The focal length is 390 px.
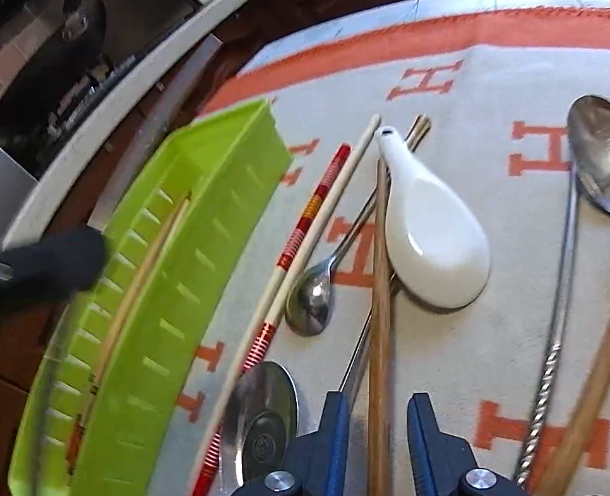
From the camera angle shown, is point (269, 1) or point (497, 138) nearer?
point (497, 138)

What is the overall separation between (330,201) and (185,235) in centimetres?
8.0

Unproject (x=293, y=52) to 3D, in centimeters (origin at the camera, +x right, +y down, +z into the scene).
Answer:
(-2.4, -24.3, 44.0)

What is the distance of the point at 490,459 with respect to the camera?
0.099 meters

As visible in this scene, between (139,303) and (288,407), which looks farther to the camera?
(139,303)

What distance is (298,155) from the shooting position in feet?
0.873

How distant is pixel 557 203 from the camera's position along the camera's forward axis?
0.141 metres

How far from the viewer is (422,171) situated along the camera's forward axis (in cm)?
16.3

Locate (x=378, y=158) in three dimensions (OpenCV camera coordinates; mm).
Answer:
(41, -53, 219)

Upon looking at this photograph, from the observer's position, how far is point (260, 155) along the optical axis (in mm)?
238

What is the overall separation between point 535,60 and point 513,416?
0.757ft

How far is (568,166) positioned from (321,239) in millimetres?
129

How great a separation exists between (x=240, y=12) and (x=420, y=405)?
797 millimetres

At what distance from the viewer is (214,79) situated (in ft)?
2.135

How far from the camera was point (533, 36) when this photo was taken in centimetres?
22.8

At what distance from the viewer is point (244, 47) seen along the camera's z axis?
70.3 cm

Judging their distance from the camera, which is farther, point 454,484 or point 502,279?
point 502,279

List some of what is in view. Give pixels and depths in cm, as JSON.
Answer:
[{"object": "small metal spoon", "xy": [316, 296], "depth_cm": 17.6}, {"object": "brown wooden chopstick", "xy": [379, 333], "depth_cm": 14.1}, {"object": "red-banded white chopstick", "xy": [303, 239], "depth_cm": 20.5}, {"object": "white ceramic spoon", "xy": [436, 232], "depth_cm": 14.2}]
